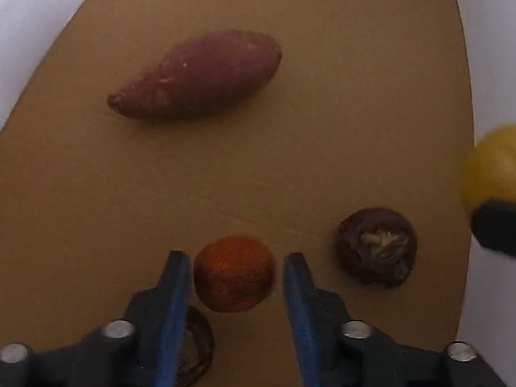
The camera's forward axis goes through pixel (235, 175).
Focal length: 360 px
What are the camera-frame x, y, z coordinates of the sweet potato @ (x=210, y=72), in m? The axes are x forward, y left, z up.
(0.162, 0.011, 0.047)
